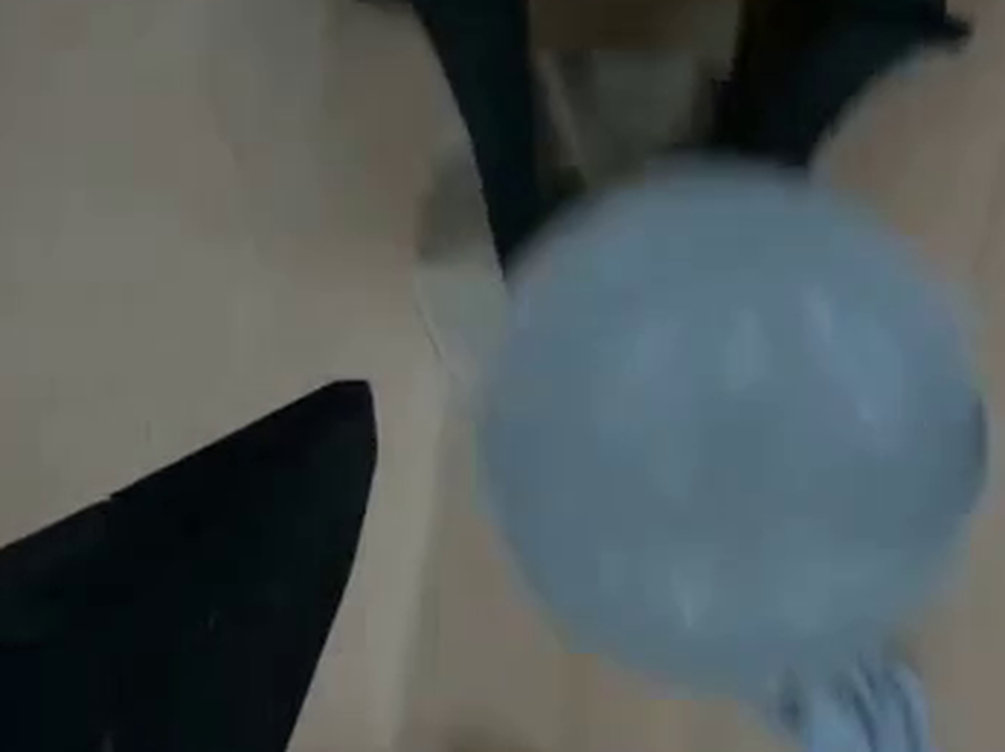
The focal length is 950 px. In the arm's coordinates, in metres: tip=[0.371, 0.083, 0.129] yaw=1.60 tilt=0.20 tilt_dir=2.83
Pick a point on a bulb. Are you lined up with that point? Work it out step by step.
Bulb: at (730, 448)
Going straight down, the gripper lands at: (694, 409)
Error right in the image ≈ 0.004 m
Error up in the image ≈ -0.005 m
Image right, in the arm's axes = (cos(yaw), sin(yaw)) = (cos(1.60), sin(1.60)) = (-0.029, 1.000)
Image up, in the arm's axes = (-sin(yaw), cos(yaw)) = (-1.000, -0.029)
Move = error right · image right + error up · image up = 0.004 · (-0.029, 1.000) + (-0.005) · (-1.000, -0.029) = (0.005, 0.004) m
Goal = tip + move = (0.371, 0.083) + (0.005, 0.004) = (0.376, 0.087) m
Length of the move = √(0.005² + 0.004²) = 0.006 m
Lined up (within 0.02 m)? 0.006 < 0.02, so yes
